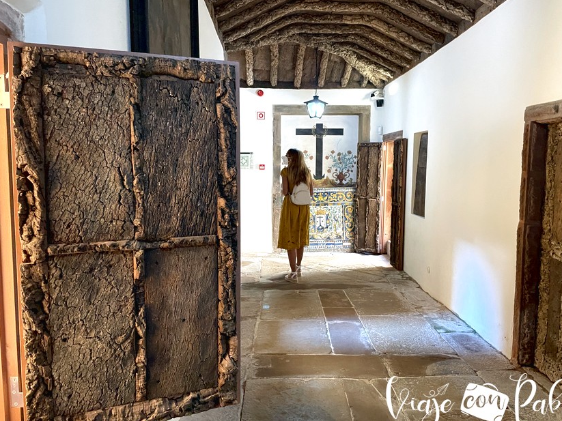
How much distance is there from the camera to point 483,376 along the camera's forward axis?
3.12 meters

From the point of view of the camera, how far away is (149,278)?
4.56ft

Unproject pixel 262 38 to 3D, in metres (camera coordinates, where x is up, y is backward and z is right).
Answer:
(2.31, -5.71, -0.25)

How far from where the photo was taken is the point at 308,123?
806 centimetres

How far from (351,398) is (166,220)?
2126 millimetres

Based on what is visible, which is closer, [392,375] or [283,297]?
[392,375]

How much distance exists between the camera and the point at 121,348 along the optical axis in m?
1.38

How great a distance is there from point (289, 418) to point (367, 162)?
17.9ft

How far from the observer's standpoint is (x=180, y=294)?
4.68ft

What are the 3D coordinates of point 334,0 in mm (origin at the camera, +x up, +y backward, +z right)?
(2456, -4945, 630)

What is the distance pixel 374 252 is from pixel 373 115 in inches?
96.9

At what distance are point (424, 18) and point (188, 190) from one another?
4.17m

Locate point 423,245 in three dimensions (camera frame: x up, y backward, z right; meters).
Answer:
(-0.45, -5.39, 1.82)

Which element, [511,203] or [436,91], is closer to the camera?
[511,203]

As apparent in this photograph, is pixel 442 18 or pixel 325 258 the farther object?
pixel 325 258

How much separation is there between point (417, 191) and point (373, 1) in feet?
7.93

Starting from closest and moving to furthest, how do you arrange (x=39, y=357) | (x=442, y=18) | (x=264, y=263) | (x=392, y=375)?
1. (x=39, y=357)
2. (x=392, y=375)
3. (x=442, y=18)
4. (x=264, y=263)

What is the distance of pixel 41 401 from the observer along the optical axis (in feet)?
4.35

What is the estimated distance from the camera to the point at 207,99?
139 centimetres

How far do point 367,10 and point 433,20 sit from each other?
0.79 metres

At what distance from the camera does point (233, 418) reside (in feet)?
8.89

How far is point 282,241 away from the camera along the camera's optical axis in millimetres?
5818

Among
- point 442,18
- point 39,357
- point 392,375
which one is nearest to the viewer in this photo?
point 39,357
